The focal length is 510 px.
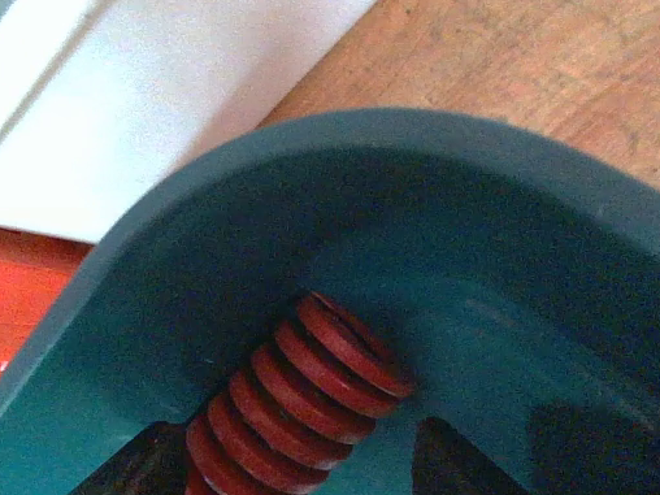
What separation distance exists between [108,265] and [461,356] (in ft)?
0.23

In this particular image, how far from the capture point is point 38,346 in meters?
0.07

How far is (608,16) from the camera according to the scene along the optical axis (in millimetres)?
118

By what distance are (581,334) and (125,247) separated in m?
0.08

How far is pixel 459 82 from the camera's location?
0.418ft

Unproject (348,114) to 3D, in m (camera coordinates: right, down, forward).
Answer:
(0.002, -0.016, 0.061)

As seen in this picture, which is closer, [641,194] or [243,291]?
[641,194]

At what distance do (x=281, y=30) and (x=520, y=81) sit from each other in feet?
0.19

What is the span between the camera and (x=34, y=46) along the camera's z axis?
8.3 cm

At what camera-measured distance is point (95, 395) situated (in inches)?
3.30

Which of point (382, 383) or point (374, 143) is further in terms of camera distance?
point (382, 383)

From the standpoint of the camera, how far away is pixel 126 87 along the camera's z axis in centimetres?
10.0

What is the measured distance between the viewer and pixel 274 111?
0.474 ft

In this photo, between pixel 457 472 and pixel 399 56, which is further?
pixel 399 56

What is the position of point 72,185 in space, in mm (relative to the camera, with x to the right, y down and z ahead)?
(-57, -14, 109)

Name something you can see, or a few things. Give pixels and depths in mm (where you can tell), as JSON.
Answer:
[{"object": "thick red coil spring", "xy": [290, 418], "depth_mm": 99}, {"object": "teal bin", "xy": [495, 221]}]

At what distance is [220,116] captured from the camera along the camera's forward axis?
5.01 inches

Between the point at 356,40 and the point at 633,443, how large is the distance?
0.374 ft
